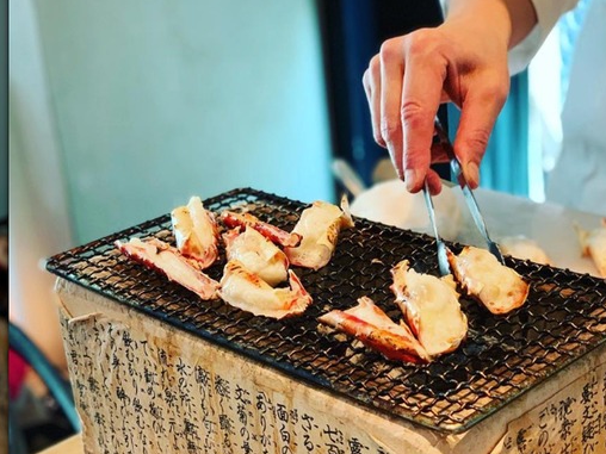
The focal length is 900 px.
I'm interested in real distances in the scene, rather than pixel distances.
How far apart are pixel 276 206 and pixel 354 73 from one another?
0.18m

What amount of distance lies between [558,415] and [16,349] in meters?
0.60

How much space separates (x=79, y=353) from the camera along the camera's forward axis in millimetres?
1139

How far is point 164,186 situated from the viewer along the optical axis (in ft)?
3.32

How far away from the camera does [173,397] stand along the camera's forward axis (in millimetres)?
1058

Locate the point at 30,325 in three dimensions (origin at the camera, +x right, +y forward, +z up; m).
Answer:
(-0.32, 1.07, -0.12)

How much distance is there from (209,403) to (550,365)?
379mm

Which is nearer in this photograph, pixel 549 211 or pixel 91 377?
pixel 549 211

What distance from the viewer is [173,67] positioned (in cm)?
98

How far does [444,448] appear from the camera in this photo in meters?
0.80

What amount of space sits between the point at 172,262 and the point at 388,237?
0.25 m

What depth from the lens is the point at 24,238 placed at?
1.01 meters

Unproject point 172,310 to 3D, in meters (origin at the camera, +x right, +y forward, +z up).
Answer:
(-0.15, 1.01, -0.09)

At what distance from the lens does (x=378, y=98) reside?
924 millimetres

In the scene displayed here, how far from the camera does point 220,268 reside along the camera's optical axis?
106cm

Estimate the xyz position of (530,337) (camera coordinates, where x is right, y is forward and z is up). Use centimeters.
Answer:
(23, 91, -11)

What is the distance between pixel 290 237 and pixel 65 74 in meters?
0.30

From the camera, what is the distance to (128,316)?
1059mm

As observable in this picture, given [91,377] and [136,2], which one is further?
[91,377]

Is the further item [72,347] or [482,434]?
[72,347]

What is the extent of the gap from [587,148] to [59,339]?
66 cm
